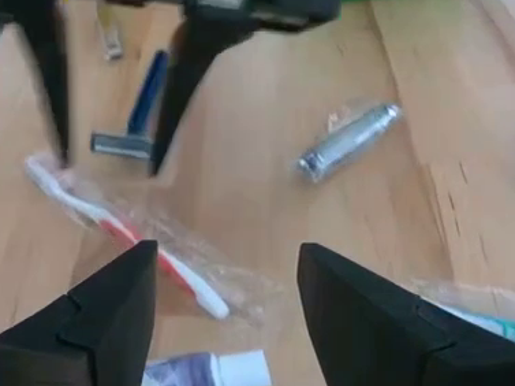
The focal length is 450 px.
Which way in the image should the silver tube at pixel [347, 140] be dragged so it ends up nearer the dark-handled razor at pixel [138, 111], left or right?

Left.

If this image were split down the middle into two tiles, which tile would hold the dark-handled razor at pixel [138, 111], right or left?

Left.

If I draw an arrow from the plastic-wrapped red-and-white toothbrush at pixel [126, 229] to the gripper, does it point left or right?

Right.

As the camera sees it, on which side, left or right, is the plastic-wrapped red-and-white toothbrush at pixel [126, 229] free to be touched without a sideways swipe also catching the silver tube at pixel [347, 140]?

Left.

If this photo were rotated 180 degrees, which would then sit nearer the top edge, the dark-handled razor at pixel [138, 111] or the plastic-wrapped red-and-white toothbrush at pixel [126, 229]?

The plastic-wrapped red-and-white toothbrush.

